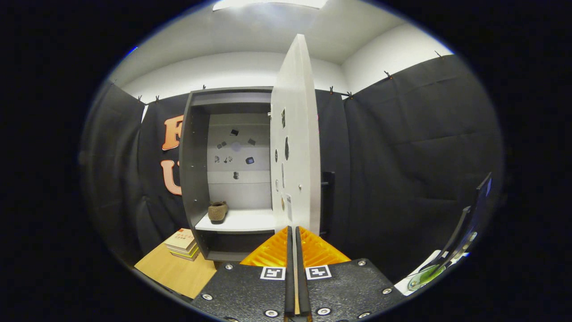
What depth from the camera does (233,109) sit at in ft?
1.999

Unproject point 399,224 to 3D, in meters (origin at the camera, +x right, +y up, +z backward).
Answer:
(0.690, -0.419, -0.663)

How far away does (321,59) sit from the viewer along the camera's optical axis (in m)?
1.439

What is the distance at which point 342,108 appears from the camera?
1.093 meters

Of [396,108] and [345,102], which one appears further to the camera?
[345,102]

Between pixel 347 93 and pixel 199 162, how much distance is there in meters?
1.399

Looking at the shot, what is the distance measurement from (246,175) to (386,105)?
105.3 cm

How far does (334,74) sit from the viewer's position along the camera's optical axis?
1441 mm

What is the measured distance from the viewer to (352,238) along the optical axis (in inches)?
38.38

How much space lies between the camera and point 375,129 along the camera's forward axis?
2.927ft

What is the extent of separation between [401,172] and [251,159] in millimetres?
892

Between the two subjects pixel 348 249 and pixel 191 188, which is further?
pixel 348 249

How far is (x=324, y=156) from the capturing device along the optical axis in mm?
1045

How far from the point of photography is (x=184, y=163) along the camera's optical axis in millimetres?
438

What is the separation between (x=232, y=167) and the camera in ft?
2.344

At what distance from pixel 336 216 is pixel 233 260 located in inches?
32.24

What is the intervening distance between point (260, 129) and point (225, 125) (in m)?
0.197

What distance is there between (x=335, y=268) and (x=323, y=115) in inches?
45.87

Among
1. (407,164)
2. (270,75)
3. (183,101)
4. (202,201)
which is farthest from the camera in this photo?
(270,75)

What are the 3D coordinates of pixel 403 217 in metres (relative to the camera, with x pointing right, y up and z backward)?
(0.699, -0.356, -0.651)

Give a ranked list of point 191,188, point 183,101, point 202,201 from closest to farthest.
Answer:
point 191,188 < point 202,201 < point 183,101

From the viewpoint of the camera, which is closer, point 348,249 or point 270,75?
point 348,249

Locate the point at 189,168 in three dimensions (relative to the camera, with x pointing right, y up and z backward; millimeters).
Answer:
(-395, -7, -480)
